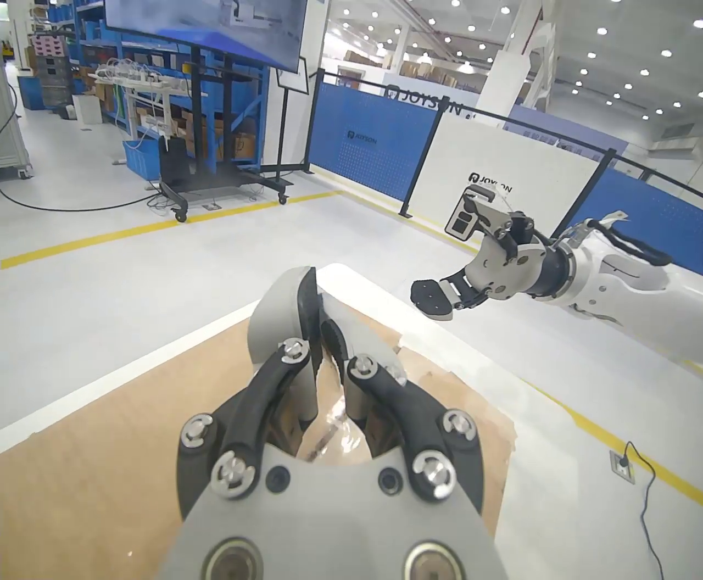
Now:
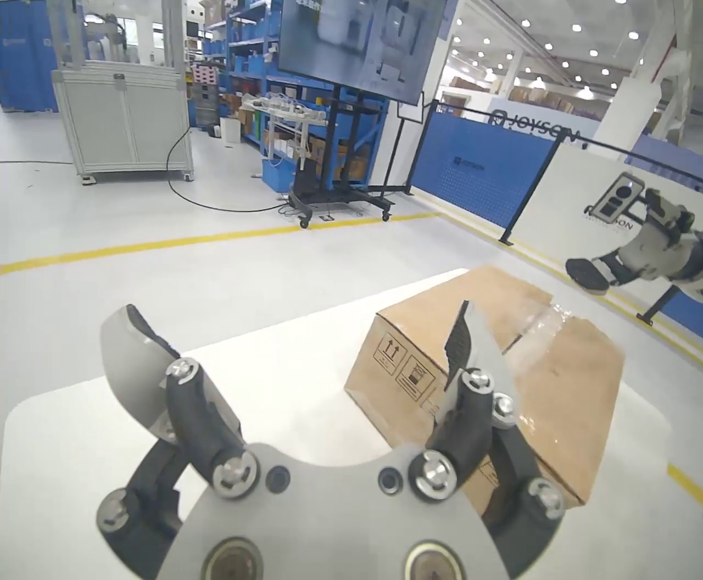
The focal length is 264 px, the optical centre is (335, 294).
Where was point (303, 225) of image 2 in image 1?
[179, 218]
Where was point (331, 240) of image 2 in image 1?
[217, 233]
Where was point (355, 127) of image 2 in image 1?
[228, 97]
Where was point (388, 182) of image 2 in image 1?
[282, 161]
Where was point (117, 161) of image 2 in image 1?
out of view
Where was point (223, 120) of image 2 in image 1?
[76, 97]
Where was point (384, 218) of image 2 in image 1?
[281, 201]
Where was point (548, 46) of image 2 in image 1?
[431, 21]
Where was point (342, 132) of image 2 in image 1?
[215, 103]
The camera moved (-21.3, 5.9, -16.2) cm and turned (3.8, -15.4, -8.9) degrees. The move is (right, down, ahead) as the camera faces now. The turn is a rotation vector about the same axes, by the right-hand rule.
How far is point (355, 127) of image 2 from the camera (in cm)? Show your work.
Match in image 1: (228, 97)
Lens distortion: too large to triangulate
Depth by eye ≈ 233.5 cm
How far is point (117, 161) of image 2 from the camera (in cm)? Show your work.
Match in image 1: out of view, so can't triangulate
Depth by eye ≈ 218.9 cm
